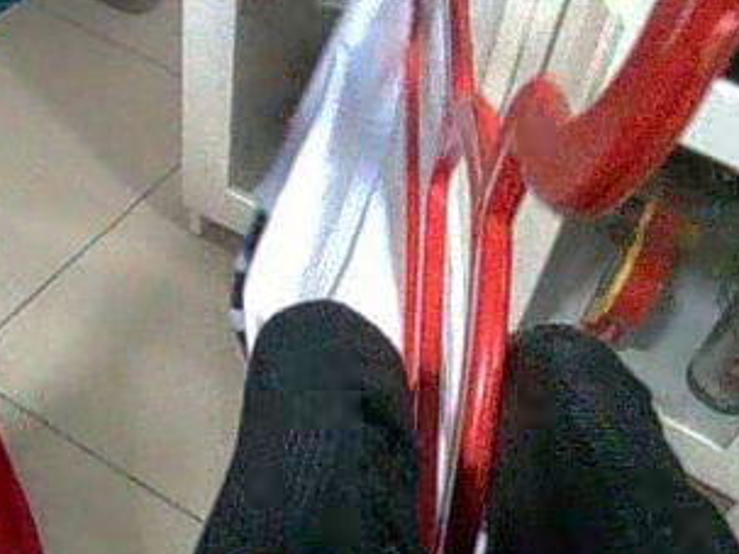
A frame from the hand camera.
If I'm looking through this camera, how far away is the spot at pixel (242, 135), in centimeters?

105.3

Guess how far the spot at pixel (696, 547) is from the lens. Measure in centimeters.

6.6

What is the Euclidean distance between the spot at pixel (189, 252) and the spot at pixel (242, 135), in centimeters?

19.3

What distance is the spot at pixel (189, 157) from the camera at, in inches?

42.7

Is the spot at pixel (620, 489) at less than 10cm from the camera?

Yes

